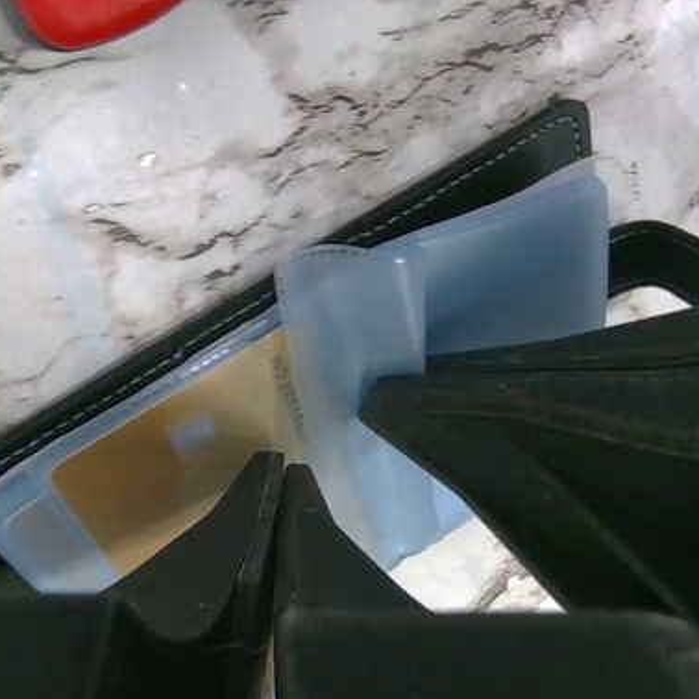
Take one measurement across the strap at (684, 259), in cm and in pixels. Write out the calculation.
Real span ≈ 1.6 cm
Edges: (681, 297), (687, 233)
Span in the image = √((687 - 681)² + (297 - 233)²) = 64 px
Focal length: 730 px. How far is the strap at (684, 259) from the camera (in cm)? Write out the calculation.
Depth = focal length × real span / span in the image = 730 × 1.6 / 64 = 18.2 cm
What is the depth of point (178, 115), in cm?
11.7
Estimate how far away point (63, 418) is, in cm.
13.1
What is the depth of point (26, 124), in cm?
10.7
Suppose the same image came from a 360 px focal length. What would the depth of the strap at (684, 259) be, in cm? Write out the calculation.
Depth = focal length × real span / span in the image = 360 × 1.6 / 64 = 9.0 cm
